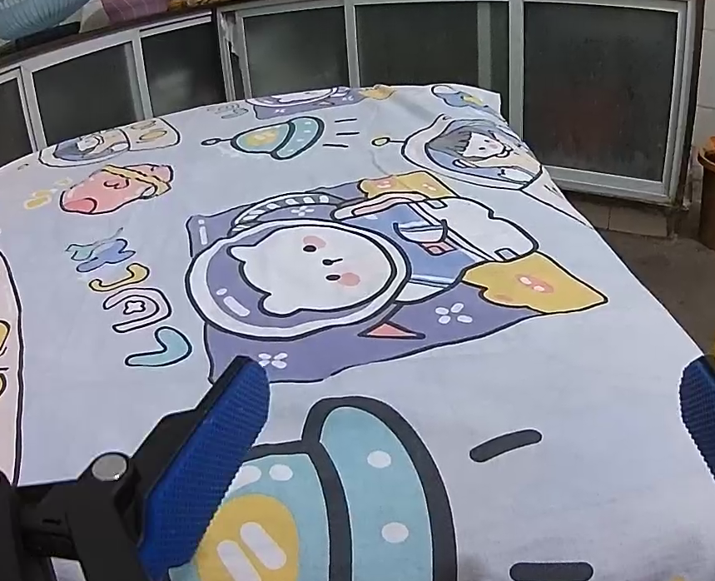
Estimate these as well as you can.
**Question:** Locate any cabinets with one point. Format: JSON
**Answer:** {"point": [444, 48]}

